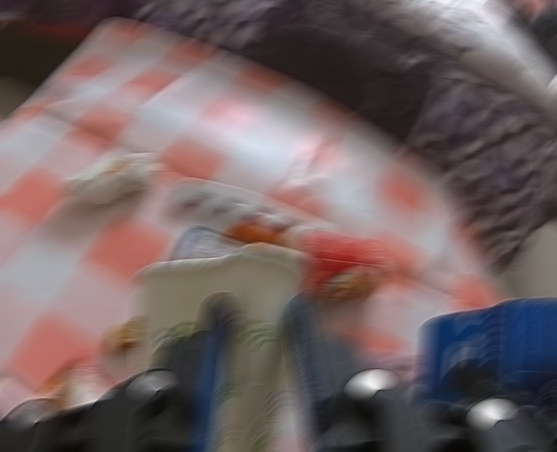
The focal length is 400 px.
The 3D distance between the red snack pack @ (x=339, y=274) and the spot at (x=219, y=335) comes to 8.7in.
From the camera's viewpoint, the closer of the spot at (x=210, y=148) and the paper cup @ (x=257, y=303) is the paper cup @ (x=257, y=303).
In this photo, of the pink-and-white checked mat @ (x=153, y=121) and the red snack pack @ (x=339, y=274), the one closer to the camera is the red snack pack.
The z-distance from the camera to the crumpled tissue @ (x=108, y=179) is 13.0in.
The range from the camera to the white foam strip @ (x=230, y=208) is 14.7in.
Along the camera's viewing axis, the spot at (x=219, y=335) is 3.9in out.
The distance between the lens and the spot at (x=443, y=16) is 21.7in.
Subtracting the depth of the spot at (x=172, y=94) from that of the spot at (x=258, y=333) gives -13.5in.
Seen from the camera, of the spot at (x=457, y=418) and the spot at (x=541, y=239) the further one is the spot at (x=541, y=239).
